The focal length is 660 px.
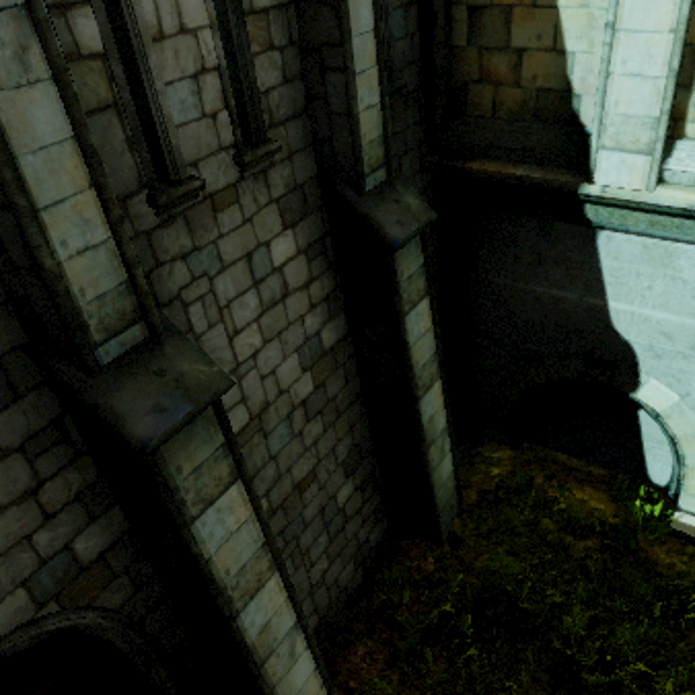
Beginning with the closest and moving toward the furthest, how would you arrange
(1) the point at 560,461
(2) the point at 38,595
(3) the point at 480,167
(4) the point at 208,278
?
1. (2) the point at 38,595
2. (4) the point at 208,278
3. (3) the point at 480,167
4. (1) the point at 560,461

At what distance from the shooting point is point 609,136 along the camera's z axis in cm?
697

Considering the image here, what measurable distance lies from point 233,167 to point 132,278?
5.49ft

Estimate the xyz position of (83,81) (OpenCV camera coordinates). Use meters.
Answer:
(-1.63, -1.66, 4.57)

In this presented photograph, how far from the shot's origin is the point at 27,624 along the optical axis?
488 centimetres

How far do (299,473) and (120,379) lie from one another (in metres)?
3.14

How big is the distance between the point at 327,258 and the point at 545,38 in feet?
11.5

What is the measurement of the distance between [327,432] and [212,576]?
2.64m

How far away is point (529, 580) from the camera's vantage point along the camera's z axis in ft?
27.3

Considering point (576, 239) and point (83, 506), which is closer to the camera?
point (83, 506)

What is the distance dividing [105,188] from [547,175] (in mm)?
5114

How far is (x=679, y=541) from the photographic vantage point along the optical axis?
8713mm

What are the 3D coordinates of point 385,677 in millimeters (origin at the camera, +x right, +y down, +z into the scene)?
(491, 4078, 7785)

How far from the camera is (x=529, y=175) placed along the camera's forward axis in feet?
25.2

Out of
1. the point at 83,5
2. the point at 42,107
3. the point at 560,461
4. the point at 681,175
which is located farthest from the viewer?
the point at 560,461

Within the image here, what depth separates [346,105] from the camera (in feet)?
20.2

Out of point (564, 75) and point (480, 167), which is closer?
point (564, 75)

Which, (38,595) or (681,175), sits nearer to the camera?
(38,595)

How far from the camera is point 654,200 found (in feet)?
22.8

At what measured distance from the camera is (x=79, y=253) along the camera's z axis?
4252mm

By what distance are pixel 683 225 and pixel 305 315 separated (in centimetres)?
426

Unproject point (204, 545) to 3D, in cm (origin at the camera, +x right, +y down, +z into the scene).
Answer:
(-108, 157, 519)

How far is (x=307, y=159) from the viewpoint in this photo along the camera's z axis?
21.6ft
